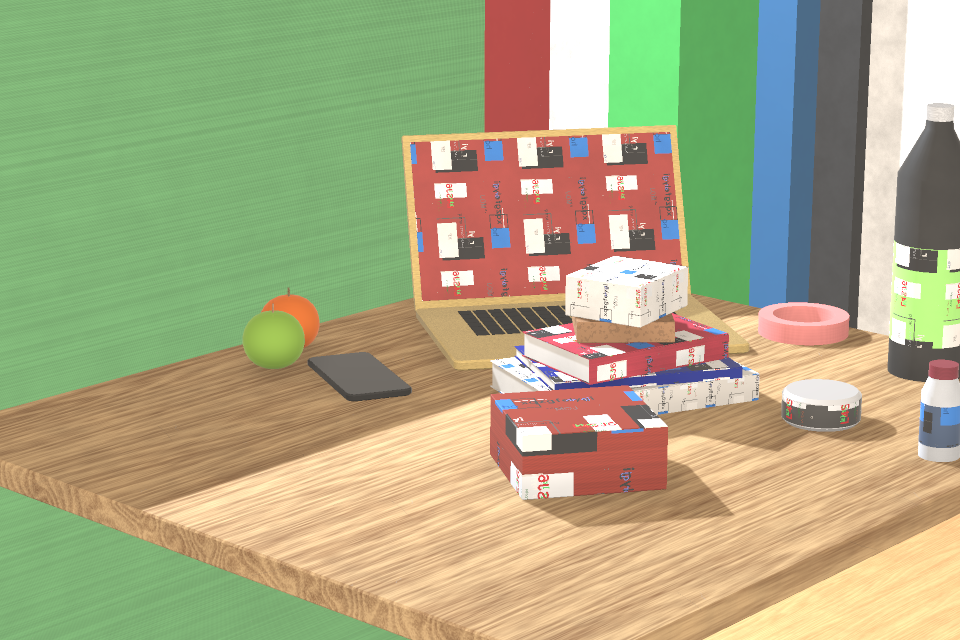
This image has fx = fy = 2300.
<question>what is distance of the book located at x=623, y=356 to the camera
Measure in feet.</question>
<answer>8.1 feet</answer>
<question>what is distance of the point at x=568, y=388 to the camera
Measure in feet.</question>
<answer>8.1 feet</answer>
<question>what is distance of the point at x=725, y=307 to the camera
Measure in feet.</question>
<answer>9.6 feet</answer>
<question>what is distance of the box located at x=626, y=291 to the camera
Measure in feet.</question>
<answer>8.2 feet</answer>
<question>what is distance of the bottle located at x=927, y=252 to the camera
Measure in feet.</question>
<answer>8.5 feet</answer>
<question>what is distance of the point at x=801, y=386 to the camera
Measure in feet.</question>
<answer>8.2 feet</answer>
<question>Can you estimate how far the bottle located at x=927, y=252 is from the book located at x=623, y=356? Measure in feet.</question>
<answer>1.3 feet</answer>
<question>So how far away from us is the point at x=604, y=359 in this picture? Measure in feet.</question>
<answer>8.1 feet</answer>
